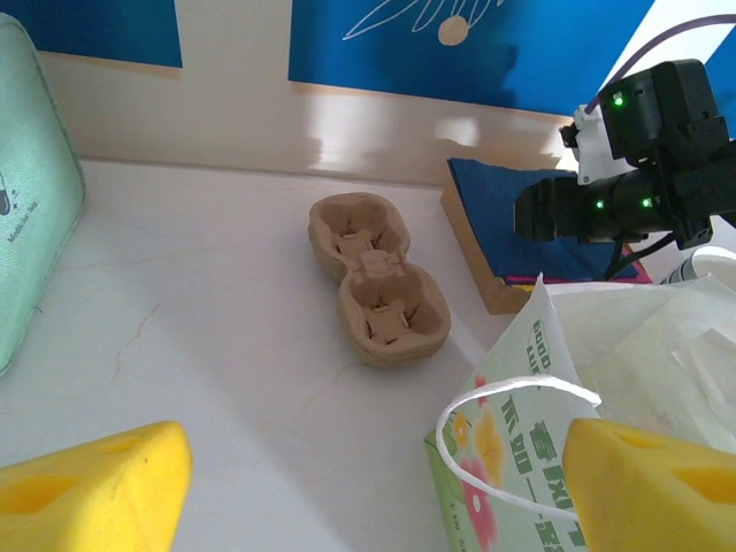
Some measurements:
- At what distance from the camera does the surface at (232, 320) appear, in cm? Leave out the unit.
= 48.4
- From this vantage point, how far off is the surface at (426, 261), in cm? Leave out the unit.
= 59.2
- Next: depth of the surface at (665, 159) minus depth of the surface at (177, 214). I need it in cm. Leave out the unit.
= -21.9
